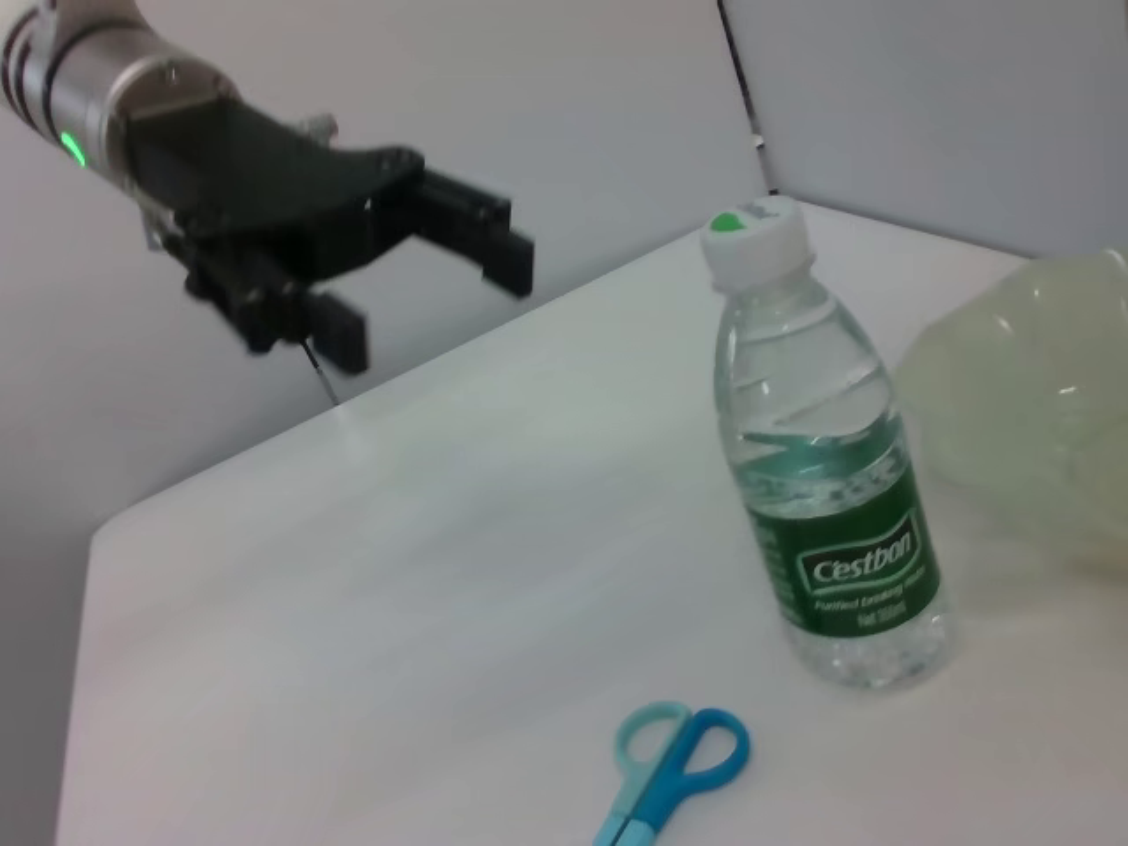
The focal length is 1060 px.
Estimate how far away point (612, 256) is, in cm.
88.5
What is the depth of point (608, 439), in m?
0.626
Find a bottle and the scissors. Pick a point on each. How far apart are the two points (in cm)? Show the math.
Bottle: pixel (831, 513), depth ≈ 35.1 cm
Scissors: pixel (672, 776), depth ≈ 38.0 cm
Offset across the image ≈ 10.8 cm
Depth offset = 38.0 - 35.1 = 2.9 cm
Straight-line distance = √(offset across the image² + depth offset²) = √(10.8² + 2.9²) = 11.2 cm
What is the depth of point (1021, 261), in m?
0.639
